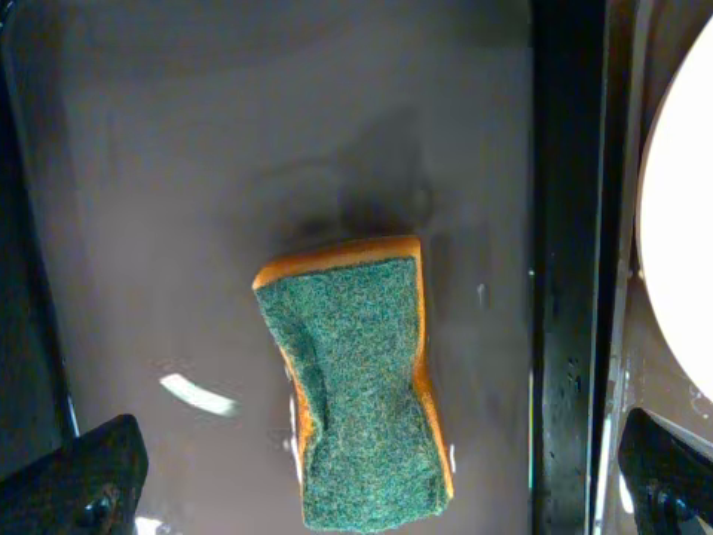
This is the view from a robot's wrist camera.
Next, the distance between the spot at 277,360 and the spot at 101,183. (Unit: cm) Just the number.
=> 8.9
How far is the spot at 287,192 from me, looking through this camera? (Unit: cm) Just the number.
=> 17.1
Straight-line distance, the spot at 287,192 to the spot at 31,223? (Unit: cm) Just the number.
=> 9.2
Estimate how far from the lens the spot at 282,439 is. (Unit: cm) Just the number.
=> 19.2
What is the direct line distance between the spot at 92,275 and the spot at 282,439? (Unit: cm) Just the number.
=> 9.4
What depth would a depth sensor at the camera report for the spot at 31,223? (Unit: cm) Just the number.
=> 17.8
